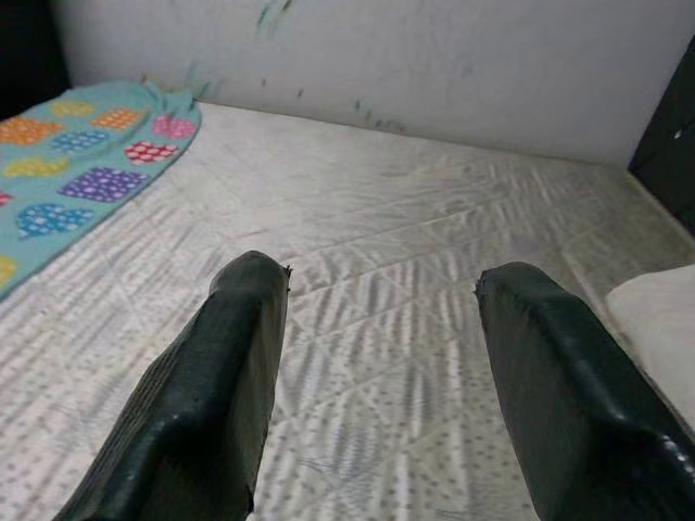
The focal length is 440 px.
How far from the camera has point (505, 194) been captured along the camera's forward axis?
111.3 centimetres

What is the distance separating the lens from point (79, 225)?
80.9 cm

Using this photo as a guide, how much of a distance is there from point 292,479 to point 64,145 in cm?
98.8

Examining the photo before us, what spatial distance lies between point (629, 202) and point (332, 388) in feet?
3.266

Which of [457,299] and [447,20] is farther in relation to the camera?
[447,20]

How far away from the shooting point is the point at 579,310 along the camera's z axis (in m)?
0.074

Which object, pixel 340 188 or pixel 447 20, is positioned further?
pixel 447 20

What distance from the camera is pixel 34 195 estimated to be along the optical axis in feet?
2.868

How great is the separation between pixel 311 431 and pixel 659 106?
1307 millimetres

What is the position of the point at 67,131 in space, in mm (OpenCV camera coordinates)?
(-705, -312, 1119)

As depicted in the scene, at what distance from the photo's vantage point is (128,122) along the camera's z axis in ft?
3.939

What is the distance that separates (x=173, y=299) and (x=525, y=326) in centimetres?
67.3

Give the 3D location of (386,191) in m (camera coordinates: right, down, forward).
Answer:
(0.093, -0.152, 1.055)

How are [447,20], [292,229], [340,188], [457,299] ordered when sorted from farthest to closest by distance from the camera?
[447,20], [340,188], [292,229], [457,299]

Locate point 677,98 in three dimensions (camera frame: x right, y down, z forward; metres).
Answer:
(0.868, -0.412, 1.164)

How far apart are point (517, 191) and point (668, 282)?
0.492m

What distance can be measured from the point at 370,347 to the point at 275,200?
1.481ft

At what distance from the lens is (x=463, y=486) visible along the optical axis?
48.6cm

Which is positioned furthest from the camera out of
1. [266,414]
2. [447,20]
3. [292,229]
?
[447,20]

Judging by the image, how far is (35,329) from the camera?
0.603 meters

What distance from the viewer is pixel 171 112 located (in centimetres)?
129.0

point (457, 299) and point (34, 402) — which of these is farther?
point (457, 299)

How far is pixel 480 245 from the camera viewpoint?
903 mm
